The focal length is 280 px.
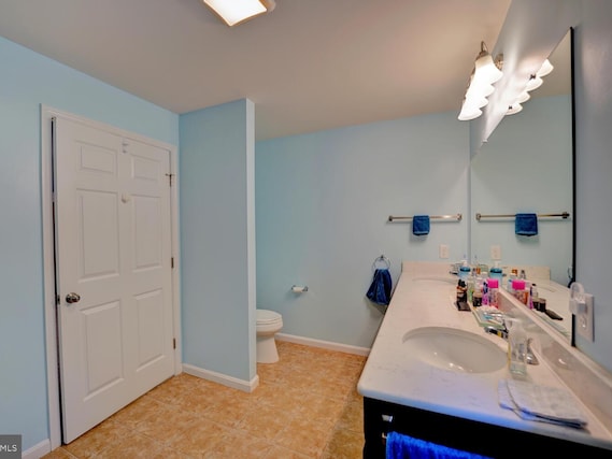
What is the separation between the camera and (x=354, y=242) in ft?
9.33

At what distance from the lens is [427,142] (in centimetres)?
260

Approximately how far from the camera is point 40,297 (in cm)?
152

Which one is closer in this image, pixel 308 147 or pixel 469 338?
pixel 469 338

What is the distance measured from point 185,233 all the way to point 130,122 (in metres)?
0.96

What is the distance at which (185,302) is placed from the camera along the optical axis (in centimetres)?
242

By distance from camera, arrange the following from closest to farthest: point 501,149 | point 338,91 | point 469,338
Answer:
point 469,338 < point 501,149 < point 338,91

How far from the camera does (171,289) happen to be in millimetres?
2347

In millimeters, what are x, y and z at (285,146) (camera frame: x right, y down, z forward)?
(-235, -922, 3103)

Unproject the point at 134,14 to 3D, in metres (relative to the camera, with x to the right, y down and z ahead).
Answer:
(-0.80, -1.01, 1.27)

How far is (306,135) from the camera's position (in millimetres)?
3000

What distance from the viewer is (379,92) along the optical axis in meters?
2.13

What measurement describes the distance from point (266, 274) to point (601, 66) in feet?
9.63

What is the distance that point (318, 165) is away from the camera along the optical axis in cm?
296

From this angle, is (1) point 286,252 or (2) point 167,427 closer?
(2) point 167,427

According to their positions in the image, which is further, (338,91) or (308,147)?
(308,147)

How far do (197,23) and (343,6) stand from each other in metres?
0.70

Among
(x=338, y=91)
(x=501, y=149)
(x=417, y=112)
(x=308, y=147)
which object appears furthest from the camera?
(x=308, y=147)

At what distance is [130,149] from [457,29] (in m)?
2.17

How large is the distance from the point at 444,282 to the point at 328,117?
68.0 inches

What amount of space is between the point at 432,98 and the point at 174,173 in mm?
2199

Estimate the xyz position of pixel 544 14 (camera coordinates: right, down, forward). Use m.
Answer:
(0.81, -0.74, 1.00)

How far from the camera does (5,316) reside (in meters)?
1.38
